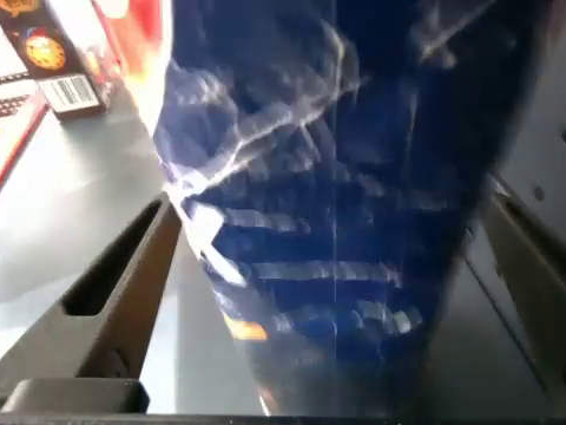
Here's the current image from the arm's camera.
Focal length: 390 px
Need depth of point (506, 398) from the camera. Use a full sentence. In camera coordinates, point (506, 398) has a depth of 0.163m.
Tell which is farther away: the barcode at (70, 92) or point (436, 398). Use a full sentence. In this photo, of the barcode at (70, 92) and point (436, 398), the more distant one is the barcode at (70, 92).
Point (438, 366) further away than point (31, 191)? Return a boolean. false
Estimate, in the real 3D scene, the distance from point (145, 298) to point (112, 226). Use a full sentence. In the real scene, point (145, 298) and point (112, 226) are separated by 0.183m, point to point.
